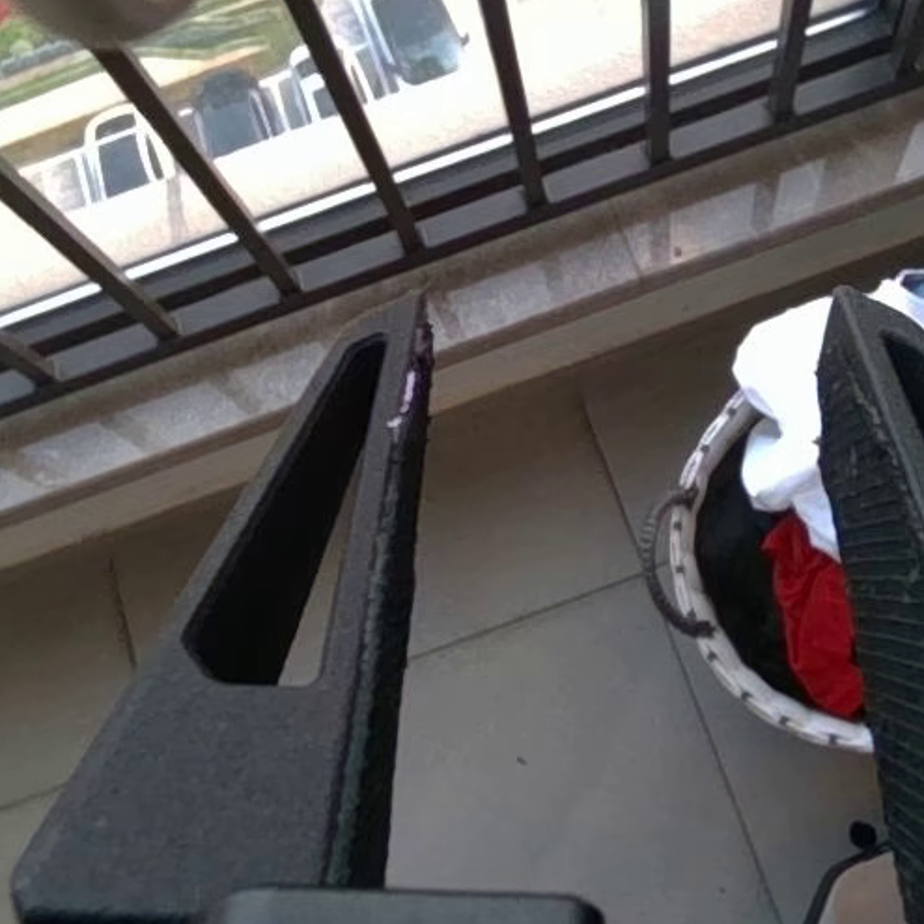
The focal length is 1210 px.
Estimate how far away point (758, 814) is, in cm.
138.5
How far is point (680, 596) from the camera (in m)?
1.097
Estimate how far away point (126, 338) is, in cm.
126.2
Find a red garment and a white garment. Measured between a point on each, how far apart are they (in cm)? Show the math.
Red garment: at (811, 585), depth ≈ 111.2 cm
White garment: at (779, 351), depth ≈ 111.9 cm
Offset in the image plane ≈ 21.7 cm
Depth offset = 111.9 - 111.2 = 0.7 cm
Straight-line distance = √(offset in the image plane² + depth offset²) = √(21.7² + 0.7²) = 21.7 cm
